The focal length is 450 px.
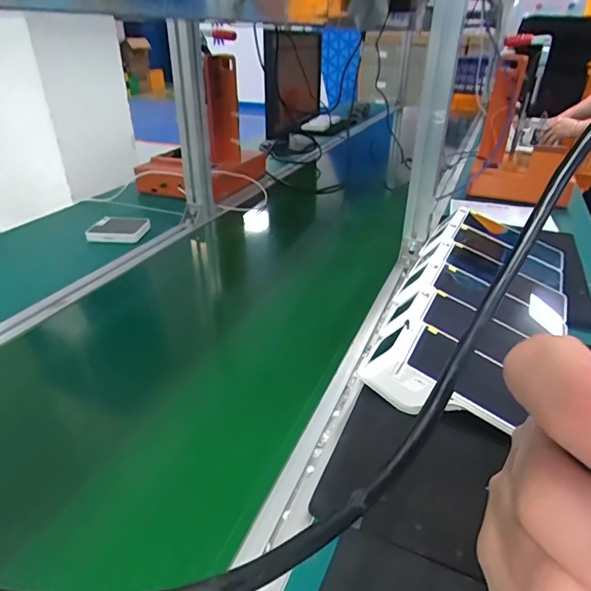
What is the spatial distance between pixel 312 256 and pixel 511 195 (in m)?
0.572

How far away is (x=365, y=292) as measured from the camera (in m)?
1.452

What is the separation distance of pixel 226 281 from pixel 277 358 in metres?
0.395

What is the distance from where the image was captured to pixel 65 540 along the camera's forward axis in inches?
90.48

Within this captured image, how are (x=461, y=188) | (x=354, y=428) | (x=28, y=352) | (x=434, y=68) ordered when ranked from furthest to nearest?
(x=28, y=352) → (x=461, y=188) → (x=434, y=68) → (x=354, y=428)

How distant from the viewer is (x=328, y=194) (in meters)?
1.232

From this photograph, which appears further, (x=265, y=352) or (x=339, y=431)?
(x=265, y=352)

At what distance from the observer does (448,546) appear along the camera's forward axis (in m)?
0.334

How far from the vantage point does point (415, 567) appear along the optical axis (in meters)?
0.323

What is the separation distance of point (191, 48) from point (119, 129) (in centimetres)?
126.1

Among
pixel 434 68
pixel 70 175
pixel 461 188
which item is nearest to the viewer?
pixel 434 68

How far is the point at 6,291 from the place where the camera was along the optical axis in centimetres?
103.5

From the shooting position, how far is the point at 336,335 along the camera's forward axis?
1538mm

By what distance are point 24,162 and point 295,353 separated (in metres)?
1.337

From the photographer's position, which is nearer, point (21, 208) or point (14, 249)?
point (14, 249)

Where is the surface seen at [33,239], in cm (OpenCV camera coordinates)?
(-60.3, -12.8, 103.0)

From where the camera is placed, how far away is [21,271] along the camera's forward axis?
1044 millimetres

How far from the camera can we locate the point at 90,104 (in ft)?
5.689

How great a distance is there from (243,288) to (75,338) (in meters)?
1.192

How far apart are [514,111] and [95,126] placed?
4.973 feet

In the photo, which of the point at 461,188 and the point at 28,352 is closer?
the point at 461,188

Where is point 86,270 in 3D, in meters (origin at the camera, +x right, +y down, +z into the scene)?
(-0.510, -0.061, 1.093)

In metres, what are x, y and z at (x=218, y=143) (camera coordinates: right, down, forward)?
(-0.188, -0.370, 1.091)
